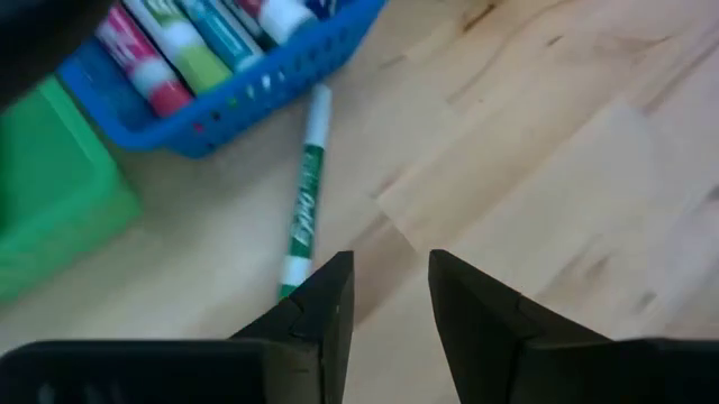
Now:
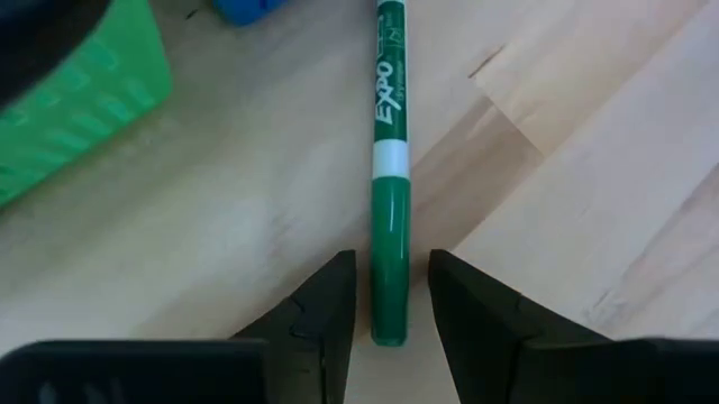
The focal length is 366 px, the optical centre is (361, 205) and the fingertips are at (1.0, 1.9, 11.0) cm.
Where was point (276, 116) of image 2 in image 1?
[218, 230]
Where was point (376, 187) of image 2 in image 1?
[283, 291]
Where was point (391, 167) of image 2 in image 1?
[293, 278]
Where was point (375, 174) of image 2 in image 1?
[282, 281]
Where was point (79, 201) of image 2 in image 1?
[58, 298]
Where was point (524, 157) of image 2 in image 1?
[409, 264]
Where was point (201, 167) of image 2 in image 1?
[157, 270]
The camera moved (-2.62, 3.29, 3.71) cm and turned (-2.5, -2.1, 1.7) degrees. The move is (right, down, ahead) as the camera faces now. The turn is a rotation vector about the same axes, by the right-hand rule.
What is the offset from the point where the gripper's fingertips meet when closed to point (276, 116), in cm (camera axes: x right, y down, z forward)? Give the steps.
In image 1: (218, 230)
Lens distortion: small
Without the rotation = (218, 230) rotated by (2.5, 2.1, -1.7) degrees = (234, 218)
Parallax in y = 218 − 116 = 102 px
Pixels from centre = 218 − 205 = 13 px
Depth = (focal length × move down − pixels from centre × move ahead) / parallax = (366 × 3.29 − 13 × 3.71) / 102 = (1204.14 − 48.23) / 102 = 1155.91 / 102 = 11.3 cm
Right of the camera = (x − centre x) × depth / focal length = (276 − 361) × 11.3 / 366 = -2.6 cm
Down from the camera = (y − centre y) × depth / focal length = (116 − 205) × 11.3 / 366 = -2.7 cm
Offset = (right, down, depth) − fingertips = (-2.6, -2.7, 11.3) − (1.0, 1.9, 11.0) = (-3.6, -4.6, 0.3) cm
Between the fingers? no
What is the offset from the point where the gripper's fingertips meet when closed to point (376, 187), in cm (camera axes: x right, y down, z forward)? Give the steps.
In image 1: (283, 291)
Lens distortion: small
Without the rotation = (283, 291) rotated by (2.5, 2.1, -1.7) degrees = (300, 276)
Parallax in y = 276 − 187 = 89 px
Pixels from centre = 276 − 205 = 71 px
Depth = (focal length × move down − pixels from centre × move ahead) / parallax = (366 × 3.29 − 71 × 3.71) / 89 = (1204.14 − 263.41) / 89 = 940.73 / 89 = 10.6 cm
Right of the camera = (x − centre x) × depth / focal length = (376 − 361) × 10.6 / 366 = 0.4 cm
Down from the camera = (y − centre y) × depth / focal length = (187 − 205) × 10.6 / 366 = -0.5 cm
Offset = (right, down, depth) − fingertips = (0.4, -0.5, 10.6) − (1.0, 1.9, 11.0) = (-0.6, -2.4, -0.4) cm
Between the fingers? no
